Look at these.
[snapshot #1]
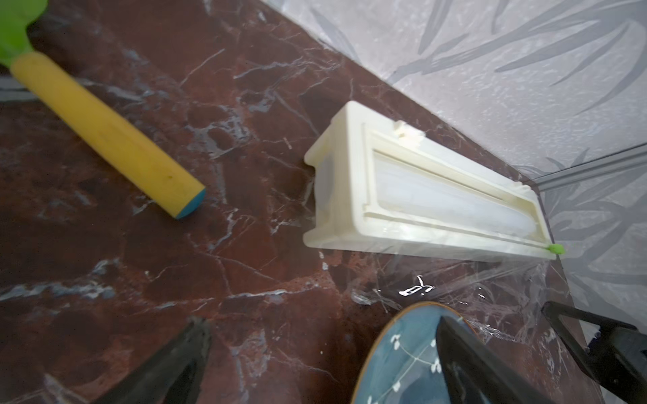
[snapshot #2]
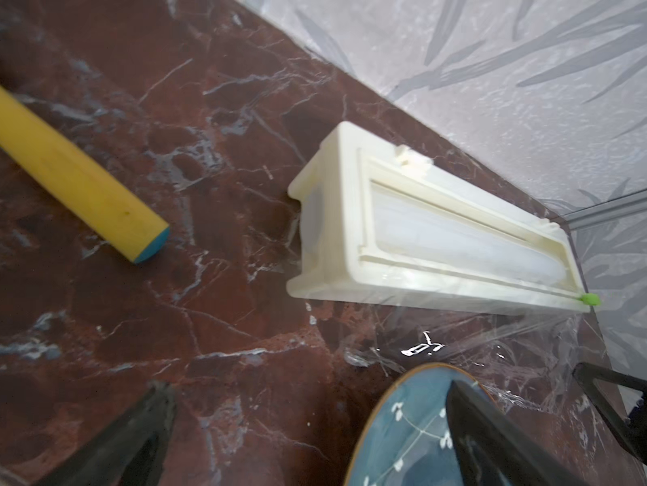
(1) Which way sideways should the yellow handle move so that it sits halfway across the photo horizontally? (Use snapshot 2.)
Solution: Right.
